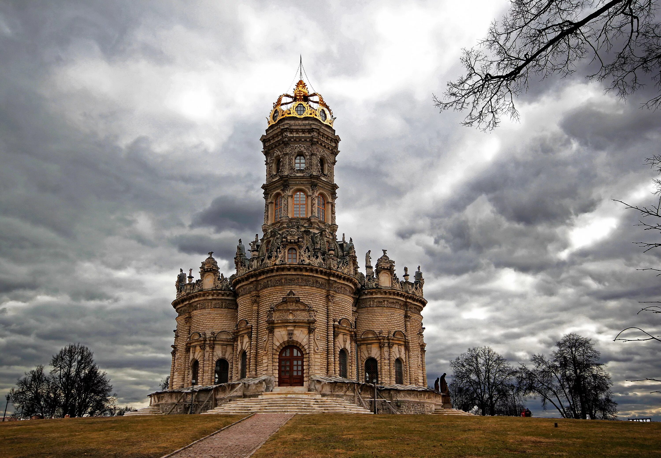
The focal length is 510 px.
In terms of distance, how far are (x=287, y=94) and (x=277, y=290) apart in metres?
24.3

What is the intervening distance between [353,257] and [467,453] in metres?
34.2

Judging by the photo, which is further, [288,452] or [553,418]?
[553,418]

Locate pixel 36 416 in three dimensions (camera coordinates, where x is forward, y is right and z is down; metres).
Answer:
(49.03, -28.24, 18.04)

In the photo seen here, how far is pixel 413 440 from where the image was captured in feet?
56.9

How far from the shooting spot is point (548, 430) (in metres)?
20.0

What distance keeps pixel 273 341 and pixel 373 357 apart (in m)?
10.6

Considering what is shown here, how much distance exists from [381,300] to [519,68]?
40767mm

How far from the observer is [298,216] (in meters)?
50.5

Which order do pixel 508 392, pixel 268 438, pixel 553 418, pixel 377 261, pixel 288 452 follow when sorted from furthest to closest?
pixel 508 392 > pixel 377 261 > pixel 553 418 > pixel 268 438 > pixel 288 452

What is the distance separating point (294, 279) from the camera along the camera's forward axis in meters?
41.3

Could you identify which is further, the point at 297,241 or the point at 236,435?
the point at 297,241

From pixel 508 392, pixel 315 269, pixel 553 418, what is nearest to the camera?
pixel 553 418

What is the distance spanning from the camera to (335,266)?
144 ft

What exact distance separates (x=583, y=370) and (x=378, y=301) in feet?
72.7

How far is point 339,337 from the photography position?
4225 centimetres

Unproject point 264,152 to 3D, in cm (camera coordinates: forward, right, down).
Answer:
(5488, -707, -827)

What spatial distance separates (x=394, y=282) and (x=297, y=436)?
103 ft

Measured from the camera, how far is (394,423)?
23.5 metres

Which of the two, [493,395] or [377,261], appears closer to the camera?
[377,261]

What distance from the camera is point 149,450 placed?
1580 cm

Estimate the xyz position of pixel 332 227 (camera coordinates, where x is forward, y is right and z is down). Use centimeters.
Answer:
(5150, 19, -11)

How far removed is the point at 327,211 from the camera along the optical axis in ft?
172
